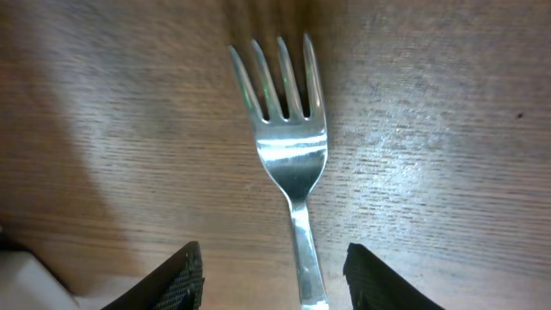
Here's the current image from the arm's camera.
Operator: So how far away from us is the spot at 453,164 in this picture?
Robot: 0.103 m.
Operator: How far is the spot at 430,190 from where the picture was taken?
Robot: 0.112 m.
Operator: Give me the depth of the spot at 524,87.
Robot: 0.082 m.
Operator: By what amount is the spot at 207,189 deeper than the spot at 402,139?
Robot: 0.027 m.
